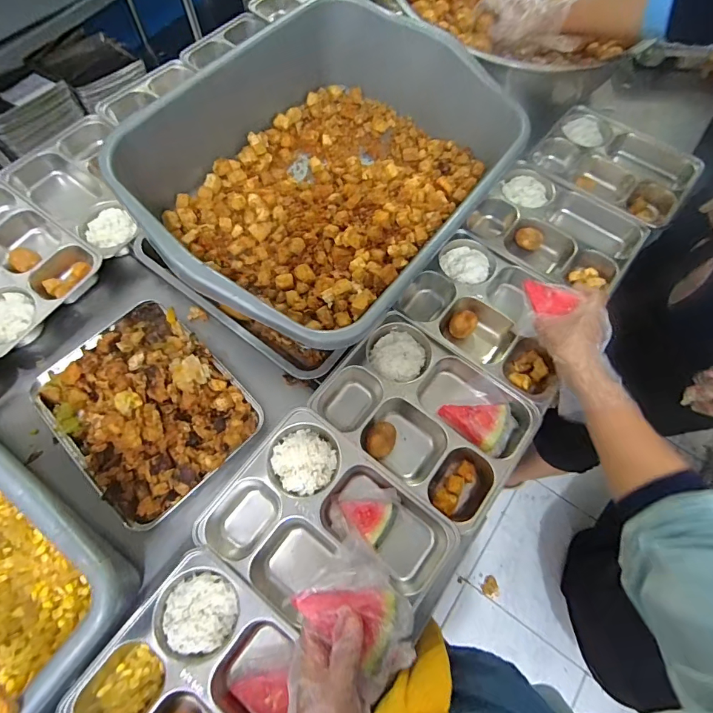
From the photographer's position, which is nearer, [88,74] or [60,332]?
[60,332]

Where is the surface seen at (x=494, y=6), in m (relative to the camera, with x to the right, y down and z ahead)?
(0.265, -0.672, 0.810)

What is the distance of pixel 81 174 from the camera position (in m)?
0.80

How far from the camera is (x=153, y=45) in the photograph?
2.11 m

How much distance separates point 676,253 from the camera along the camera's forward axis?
0.77 metres

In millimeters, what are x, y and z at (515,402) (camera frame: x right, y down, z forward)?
(238, 69, 629)

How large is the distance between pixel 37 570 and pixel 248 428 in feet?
0.93

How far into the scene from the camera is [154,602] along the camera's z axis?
504mm

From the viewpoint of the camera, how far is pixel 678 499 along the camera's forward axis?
1.301 feet

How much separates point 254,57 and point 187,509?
750 mm

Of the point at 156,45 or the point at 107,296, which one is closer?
the point at 107,296

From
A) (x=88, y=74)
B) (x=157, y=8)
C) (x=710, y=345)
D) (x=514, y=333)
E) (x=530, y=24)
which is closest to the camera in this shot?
(x=514, y=333)

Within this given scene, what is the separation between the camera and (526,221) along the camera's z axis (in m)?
0.74

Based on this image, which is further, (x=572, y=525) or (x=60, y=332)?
(x=572, y=525)

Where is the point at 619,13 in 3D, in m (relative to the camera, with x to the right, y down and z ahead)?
(0.504, -0.659, 0.807)

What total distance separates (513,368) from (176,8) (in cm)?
247.8

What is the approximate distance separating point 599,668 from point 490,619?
32.3cm

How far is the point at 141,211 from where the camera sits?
52.9 cm

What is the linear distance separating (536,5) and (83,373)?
100.5 cm

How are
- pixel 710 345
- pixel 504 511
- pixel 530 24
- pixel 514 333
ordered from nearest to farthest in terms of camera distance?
pixel 514 333 < pixel 710 345 < pixel 530 24 < pixel 504 511

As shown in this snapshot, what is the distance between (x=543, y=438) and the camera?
106.4cm

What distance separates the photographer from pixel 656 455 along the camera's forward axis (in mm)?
442

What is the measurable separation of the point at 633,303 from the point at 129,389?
0.94 m
